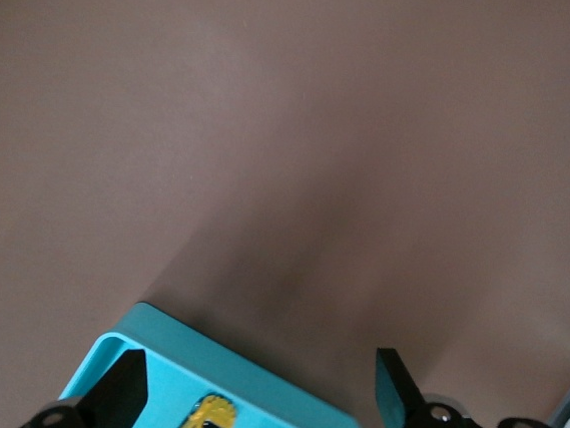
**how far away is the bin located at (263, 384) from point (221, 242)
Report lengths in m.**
Approximately 0.155 m.

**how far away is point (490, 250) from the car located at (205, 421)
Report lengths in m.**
Approximately 0.388 m.

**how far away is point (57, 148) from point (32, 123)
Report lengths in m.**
Approximately 0.033 m.

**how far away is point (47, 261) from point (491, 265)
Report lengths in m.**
Approximately 0.507 m.

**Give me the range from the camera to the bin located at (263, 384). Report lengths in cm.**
Approximately 40.3 cm.

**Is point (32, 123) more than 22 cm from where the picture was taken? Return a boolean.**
True

